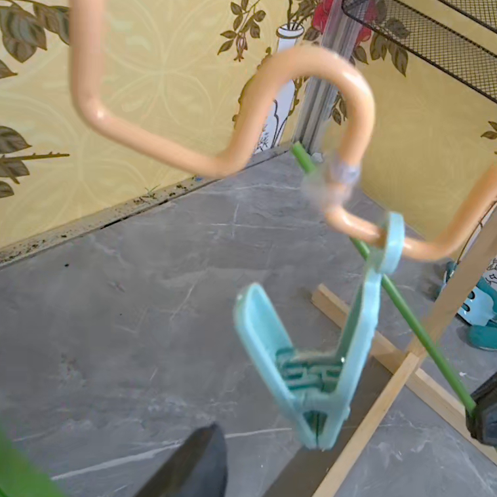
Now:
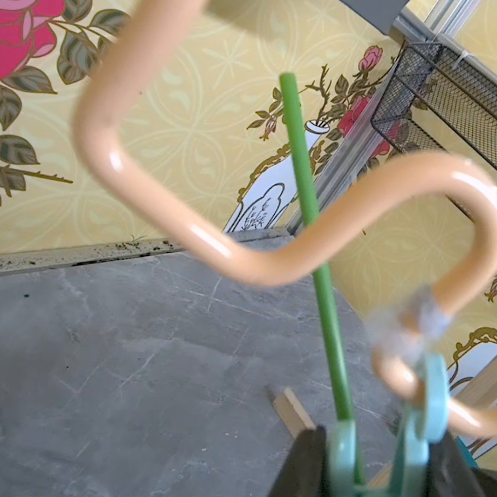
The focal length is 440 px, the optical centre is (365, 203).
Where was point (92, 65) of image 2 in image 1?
[38, 35]
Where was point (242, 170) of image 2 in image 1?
[229, 98]
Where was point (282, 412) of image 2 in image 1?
[320, 305]
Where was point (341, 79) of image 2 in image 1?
out of view
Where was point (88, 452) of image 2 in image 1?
[159, 375]
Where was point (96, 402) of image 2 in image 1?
[153, 336]
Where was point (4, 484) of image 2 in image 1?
[97, 413]
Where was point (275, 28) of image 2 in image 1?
out of view
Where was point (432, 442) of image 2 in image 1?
moved
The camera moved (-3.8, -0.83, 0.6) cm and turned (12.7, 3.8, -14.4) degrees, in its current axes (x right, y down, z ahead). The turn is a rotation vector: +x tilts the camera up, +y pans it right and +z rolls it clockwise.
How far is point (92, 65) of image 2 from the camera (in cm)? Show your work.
Same point in image 1: (38, 35)
Lens distortion: small, but non-square pixels can throw off triangulation
Estimated depth ≈ 38.8 cm
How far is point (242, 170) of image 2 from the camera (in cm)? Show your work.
Same point in image 1: (229, 98)
Lens distortion: small, but non-square pixels can throw off triangulation
Estimated depth ≈ 63.5 cm
